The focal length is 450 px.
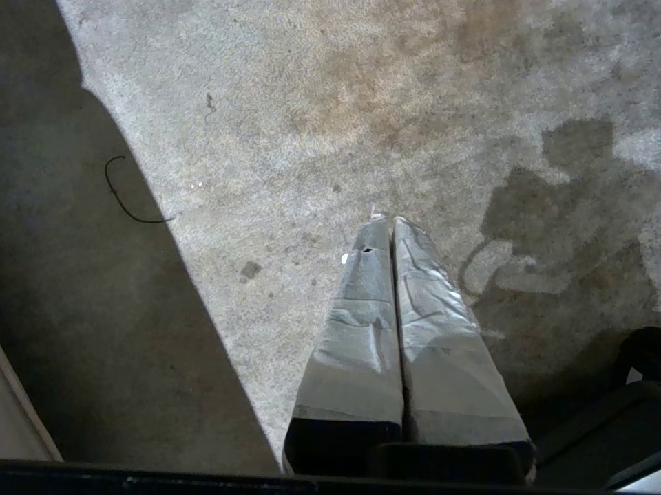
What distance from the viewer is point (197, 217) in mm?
509

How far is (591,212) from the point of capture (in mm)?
476

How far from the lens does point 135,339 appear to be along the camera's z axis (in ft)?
1.772

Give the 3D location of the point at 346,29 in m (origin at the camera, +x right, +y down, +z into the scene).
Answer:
(0.017, -0.227, 0.462)

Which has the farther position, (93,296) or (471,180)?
(93,296)

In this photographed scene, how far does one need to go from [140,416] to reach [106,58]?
1.381 ft

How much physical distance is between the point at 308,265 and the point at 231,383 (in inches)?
6.98

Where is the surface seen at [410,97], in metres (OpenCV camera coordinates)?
(0.085, -0.159, 0.469)

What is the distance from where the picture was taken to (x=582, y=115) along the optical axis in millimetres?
459

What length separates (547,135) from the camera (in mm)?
465

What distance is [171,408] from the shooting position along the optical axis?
1.815 ft

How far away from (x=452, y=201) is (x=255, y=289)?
9.66 inches

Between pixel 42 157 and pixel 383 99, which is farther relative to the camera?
pixel 42 157

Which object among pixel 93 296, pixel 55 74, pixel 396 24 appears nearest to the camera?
pixel 396 24

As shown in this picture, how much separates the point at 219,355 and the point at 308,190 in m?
0.225

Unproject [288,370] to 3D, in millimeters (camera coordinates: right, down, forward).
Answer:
(-51, 149, 533)

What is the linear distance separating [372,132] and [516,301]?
253 mm

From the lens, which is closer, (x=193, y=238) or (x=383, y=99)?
(x=383, y=99)

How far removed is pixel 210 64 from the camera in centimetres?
47.9

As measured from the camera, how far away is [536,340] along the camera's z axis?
0.507 m

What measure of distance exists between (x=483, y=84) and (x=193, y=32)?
31.0 centimetres

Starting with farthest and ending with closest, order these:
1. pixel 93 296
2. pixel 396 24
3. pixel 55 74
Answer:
pixel 93 296, pixel 55 74, pixel 396 24

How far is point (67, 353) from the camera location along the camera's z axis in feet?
1.805
